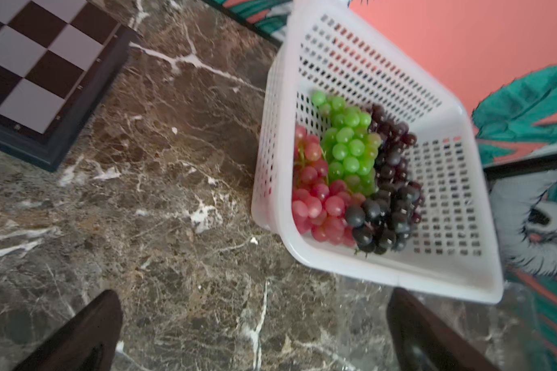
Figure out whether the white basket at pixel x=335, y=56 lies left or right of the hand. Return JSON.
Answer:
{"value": "right"}
